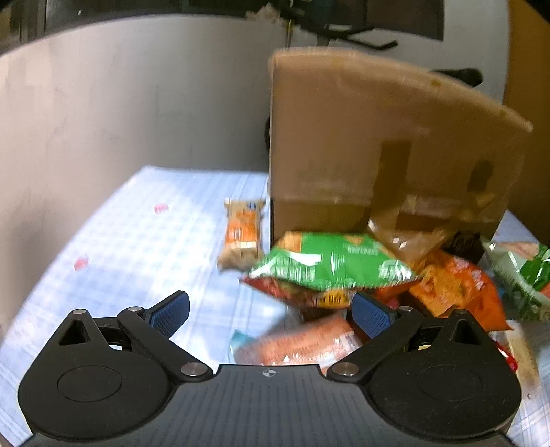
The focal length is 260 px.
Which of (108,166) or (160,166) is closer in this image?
(108,166)

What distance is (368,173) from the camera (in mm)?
247

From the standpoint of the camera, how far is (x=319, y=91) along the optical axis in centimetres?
20.3

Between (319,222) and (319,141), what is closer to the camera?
(319,141)

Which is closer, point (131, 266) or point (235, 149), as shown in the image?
point (131, 266)

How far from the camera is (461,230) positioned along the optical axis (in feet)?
0.873

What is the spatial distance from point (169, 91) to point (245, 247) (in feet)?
3.258

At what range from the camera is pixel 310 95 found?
207 mm

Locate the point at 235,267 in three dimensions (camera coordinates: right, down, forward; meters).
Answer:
(-0.045, 0.040, 0.289)

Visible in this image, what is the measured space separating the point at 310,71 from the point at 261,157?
56.61 inches

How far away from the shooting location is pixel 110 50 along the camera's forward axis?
64.1cm

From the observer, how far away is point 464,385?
0.043 meters

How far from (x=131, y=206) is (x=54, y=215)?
695mm

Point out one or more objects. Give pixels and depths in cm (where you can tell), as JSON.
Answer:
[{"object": "desk", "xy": [138, 241], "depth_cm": 32.7}, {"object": "pink packet", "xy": [296, 346]}]

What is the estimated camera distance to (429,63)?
89.5cm

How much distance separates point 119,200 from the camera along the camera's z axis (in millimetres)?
417

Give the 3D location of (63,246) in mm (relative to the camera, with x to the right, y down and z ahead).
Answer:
(-872, 63, 798)

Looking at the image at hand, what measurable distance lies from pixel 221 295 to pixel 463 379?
24.3 centimetres
